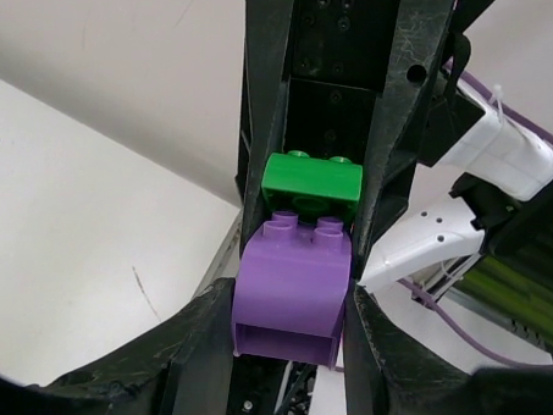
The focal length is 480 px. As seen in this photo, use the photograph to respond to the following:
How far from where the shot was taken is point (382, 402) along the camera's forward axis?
0.198ft

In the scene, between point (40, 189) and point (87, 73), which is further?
point (87, 73)

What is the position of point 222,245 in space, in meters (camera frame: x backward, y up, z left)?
(-0.724, -0.058, 0.079)

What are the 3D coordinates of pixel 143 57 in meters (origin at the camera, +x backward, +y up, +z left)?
(-0.749, 0.224, 0.199)

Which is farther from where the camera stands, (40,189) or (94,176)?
(94,176)

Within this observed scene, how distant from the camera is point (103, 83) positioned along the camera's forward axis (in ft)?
2.602

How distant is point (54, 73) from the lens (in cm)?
80.4

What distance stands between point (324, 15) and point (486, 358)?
75.5cm

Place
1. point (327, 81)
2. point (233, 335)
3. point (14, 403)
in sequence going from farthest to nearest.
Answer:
point (327, 81), point (233, 335), point (14, 403)

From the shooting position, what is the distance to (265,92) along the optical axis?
18.1 cm

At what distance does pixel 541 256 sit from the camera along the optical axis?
10.234ft

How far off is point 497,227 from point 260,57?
1.312ft

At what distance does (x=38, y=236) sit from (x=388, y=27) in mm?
532

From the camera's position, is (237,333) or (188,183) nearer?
(237,333)

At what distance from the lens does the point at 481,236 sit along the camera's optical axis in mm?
493

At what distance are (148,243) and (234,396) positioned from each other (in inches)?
9.54

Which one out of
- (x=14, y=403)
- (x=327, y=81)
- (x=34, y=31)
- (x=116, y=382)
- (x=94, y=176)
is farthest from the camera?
(x=34, y=31)

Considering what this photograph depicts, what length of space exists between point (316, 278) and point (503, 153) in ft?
1.094

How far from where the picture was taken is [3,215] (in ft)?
1.956

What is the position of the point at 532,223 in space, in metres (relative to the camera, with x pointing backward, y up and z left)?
(-0.487, -0.017, -0.270)

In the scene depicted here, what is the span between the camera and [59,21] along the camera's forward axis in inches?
29.66

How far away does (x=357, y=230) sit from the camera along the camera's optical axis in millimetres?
158

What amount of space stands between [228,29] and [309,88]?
1.722 feet
